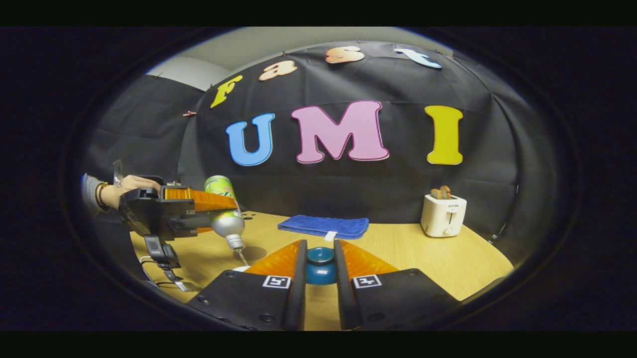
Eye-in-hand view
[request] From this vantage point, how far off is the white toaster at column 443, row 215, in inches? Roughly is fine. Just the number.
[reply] 12
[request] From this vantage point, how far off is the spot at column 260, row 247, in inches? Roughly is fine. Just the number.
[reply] 17
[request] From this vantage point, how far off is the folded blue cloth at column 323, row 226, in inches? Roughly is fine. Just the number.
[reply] 22
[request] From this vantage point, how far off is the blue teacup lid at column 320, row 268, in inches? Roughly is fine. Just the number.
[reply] 4
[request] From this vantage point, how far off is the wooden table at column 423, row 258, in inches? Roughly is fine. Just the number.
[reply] 10
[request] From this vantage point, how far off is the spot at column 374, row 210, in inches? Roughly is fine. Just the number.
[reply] 22
